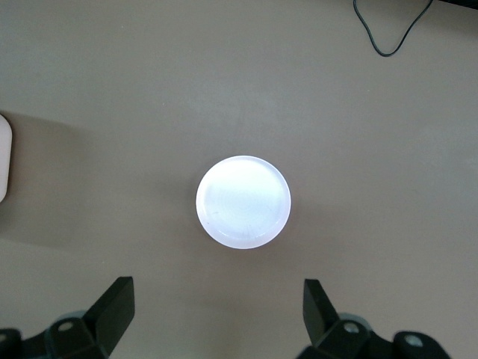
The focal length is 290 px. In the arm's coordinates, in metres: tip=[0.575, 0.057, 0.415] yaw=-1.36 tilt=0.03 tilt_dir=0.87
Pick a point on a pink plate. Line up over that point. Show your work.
Pink plate: pixel (243, 201)
Where the gripper would land: (237, 191)
Gap right in the image ≈ 0.011 m
Gap up in the image ≈ -0.020 m
Image right, in the arm's axes = (cos(yaw), sin(yaw)) = (cos(-1.36), sin(-1.36)) = (0.209, -0.978)
Image up, in the arm's axes = (-sin(yaw), cos(yaw)) = (0.978, 0.209)
Move = gap right × image right + gap up × image up = 0.011 × (0.209, -0.978) + (-0.020) × (0.978, 0.209) = (-0.017, -0.015) m
New position = tip + move = (0.575, 0.057) + (-0.017, -0.015) = (0.558, 0.042) m
Length of the move = √((-0.017)² + (-0.015)²) = 0.023 m
Lined up to begin with (within 0.02 m)? 0.023 ≥ 0.02, so no
